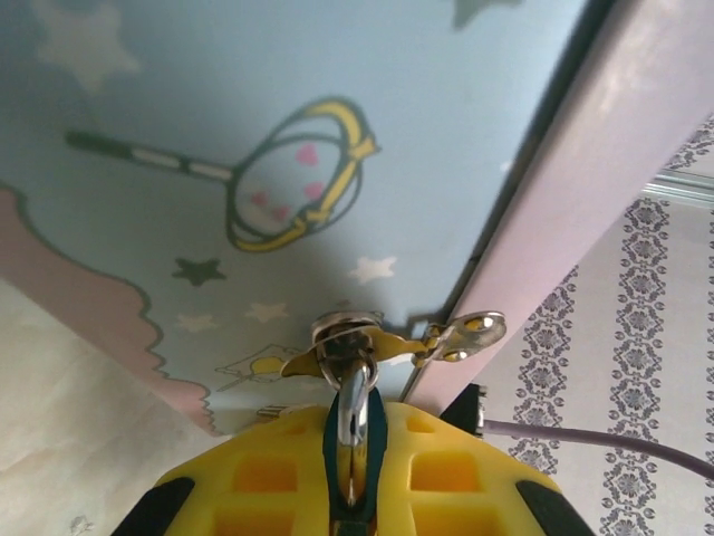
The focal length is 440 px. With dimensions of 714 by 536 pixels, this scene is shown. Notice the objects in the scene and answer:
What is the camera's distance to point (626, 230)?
28.08 inches

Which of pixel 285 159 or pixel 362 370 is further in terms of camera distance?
pixel 362 370

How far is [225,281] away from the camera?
6.8cm

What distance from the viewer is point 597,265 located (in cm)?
70.0

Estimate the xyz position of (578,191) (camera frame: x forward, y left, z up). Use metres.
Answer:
(0.051, -0.027, 0.009)

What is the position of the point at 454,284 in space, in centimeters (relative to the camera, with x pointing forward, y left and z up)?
(6.7, -1.6, -0.2)

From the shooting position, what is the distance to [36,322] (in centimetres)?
11.4

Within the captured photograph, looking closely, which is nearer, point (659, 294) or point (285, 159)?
point (285, 159)

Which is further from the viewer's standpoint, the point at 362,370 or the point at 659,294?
the point at 659,294

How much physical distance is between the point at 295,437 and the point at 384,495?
22 millimetres

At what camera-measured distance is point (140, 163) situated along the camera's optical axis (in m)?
0.05

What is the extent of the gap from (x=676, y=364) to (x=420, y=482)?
0.76 m

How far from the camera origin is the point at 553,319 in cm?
68.0

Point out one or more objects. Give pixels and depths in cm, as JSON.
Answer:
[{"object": "key", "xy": [466, 332], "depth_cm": 7.7}, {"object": "padlock", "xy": [354, 405], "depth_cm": 7.0}, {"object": "pastel-blue tin", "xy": [280, 134], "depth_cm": 4.7}]

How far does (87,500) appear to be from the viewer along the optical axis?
0.15m

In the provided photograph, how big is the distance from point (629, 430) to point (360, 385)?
720 mm

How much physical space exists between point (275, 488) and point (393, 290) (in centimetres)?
3.8

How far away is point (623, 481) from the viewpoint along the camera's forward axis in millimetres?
612
